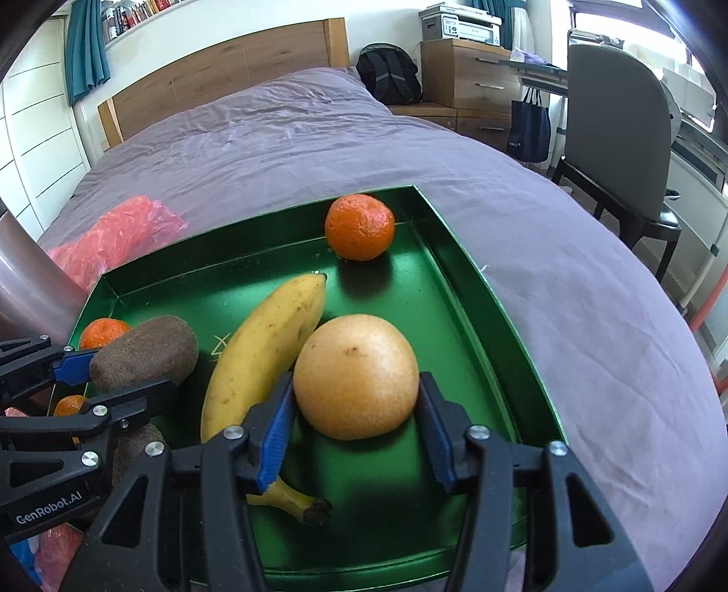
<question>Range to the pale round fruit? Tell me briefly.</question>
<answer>It's roughly 8.9 centimeters from the lens.</answer>
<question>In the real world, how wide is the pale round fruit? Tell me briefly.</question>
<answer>Approximately 4.7 centimeters.</answer>
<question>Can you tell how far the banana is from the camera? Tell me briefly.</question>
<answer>11.8 centimeters or so.</answer>
